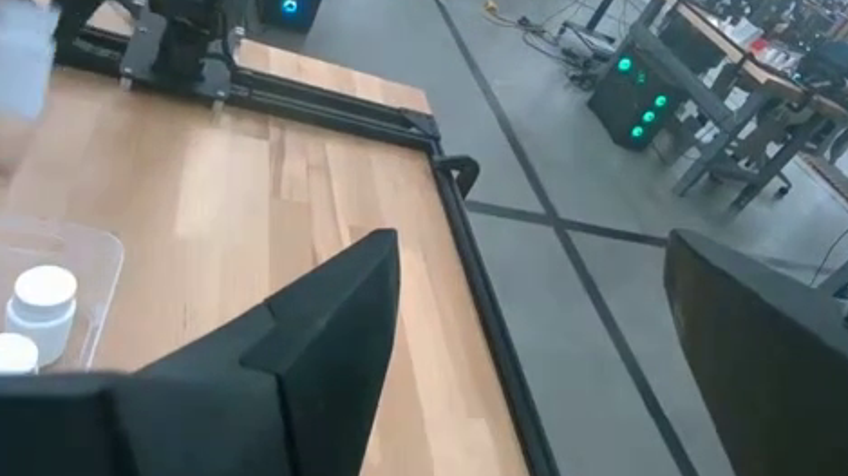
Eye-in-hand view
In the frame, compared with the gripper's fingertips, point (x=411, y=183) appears higher.
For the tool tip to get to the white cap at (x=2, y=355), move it 0.288 meters left, 0.175 meters down and 0.185 meters forward.
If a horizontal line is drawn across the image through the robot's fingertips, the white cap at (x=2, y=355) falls below it.
